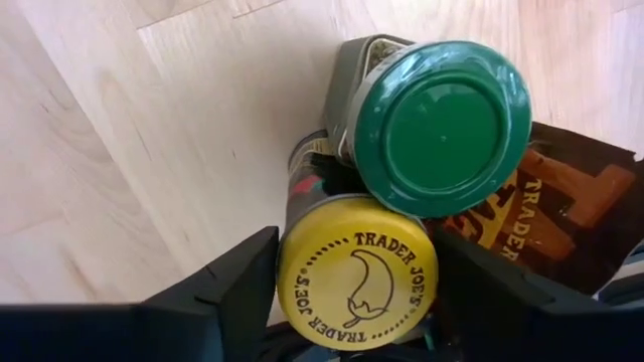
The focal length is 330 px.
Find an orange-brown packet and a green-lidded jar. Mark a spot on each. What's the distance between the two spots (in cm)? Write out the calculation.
Orange-brown packet: pixel (559, 220), depth ≈ 8.9 cm
Green-lidded jar: pixel (428, 111), depth ≈ 7.6 cm
Difference across the image ≈ 4.9 cm
Depth difference = 8.9 - 7.6 = 1.3 cm
Straight-line distance = √(difference across the image² + depth difference²) = √(4.9² + 1.3²) = 5.1 cm
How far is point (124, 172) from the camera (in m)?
0.185
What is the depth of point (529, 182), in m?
0.099
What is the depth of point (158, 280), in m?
0.212
